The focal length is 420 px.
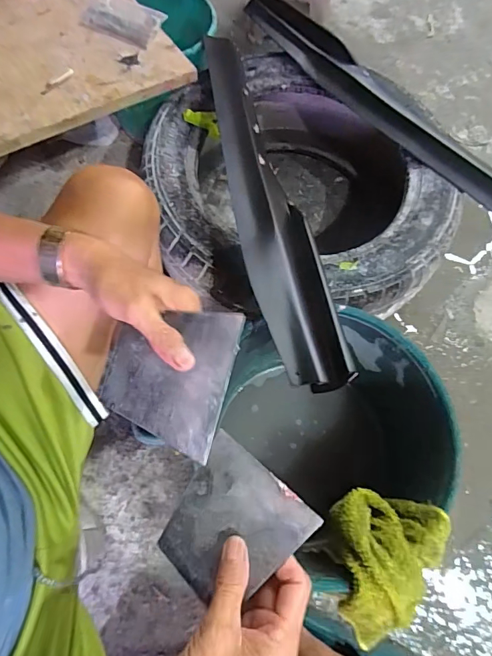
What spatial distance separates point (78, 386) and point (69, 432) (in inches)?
2.02

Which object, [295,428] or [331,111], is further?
[331,111]

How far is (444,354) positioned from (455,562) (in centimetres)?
36.5

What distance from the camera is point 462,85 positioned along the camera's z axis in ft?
3.743

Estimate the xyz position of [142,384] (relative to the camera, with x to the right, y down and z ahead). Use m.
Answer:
(-0.078, 0.039, 0.325)

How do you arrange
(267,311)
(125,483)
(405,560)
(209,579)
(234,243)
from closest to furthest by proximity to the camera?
(209,579)
(405,560)
(267,311)
(234,243)
(125,483)

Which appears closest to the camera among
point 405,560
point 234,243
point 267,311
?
point 405,560

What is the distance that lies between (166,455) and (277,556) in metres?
0.496

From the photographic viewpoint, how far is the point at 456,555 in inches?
28.41

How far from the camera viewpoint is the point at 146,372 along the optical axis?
32.5 cm

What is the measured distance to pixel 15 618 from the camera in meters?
0.373

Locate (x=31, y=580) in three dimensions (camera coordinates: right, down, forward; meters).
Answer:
(-0.188, 0.218, 0.395)

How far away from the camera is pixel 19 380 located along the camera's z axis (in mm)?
442

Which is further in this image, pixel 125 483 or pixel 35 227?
pixel 125 483

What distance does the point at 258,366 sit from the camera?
67.8 cm

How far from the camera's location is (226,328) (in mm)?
306

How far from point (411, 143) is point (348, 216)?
22.9cm

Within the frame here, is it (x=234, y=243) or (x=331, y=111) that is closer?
(x=234, y=243)

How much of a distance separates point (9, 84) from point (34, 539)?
1.897 feet

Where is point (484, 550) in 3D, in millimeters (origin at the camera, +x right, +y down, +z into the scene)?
(402, 365, 728)

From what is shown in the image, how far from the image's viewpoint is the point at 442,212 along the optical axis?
0.713 metres

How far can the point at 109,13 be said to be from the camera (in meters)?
0.620

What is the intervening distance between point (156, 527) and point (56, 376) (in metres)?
0.391
